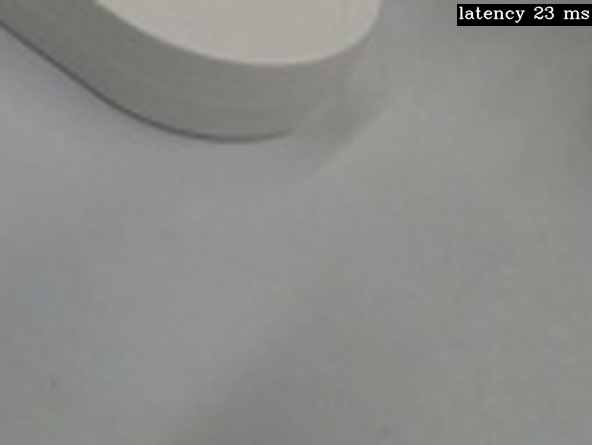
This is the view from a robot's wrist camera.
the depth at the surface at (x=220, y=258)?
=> 23.5 cm
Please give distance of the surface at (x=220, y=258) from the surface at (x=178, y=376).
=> 3.7 cm
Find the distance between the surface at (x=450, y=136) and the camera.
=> 29.4 cm
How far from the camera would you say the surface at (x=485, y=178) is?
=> 28.7 cm
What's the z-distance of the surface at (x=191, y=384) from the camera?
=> 20.9 cm
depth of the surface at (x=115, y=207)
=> 23.4 cm
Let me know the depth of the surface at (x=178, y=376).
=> 21.0 cm
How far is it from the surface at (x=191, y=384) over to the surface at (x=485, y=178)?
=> 12.3 cm
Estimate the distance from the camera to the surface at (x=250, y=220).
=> 24.6 cm
